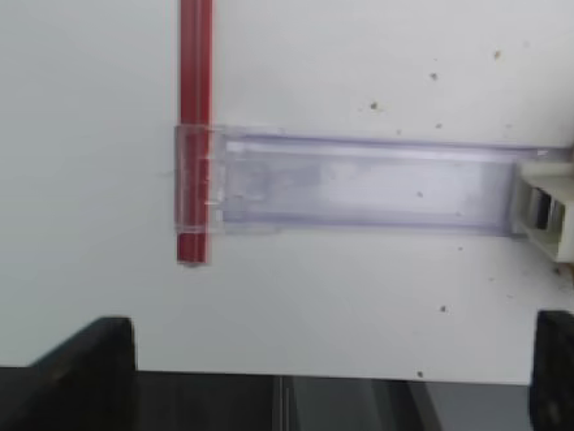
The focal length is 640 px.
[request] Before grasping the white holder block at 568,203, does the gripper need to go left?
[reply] no
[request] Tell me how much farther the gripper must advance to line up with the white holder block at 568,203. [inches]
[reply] 3.1
